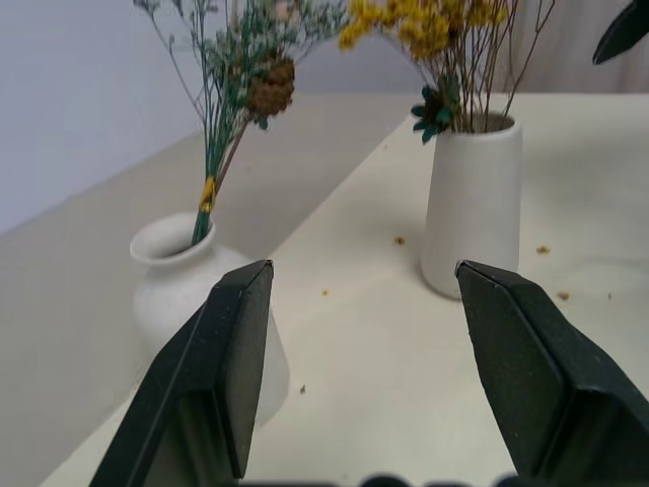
the pinecone tip-to-tip length (inches)	1.2
sensor-to-pinecone distance (inches)	8.2
width (the pinecone) (inches)	0.7
